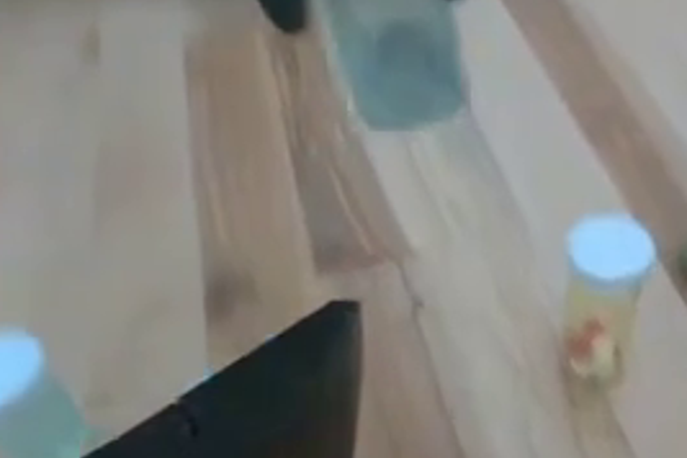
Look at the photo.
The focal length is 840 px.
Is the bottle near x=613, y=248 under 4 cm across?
yep
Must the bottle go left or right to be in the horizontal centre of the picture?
left
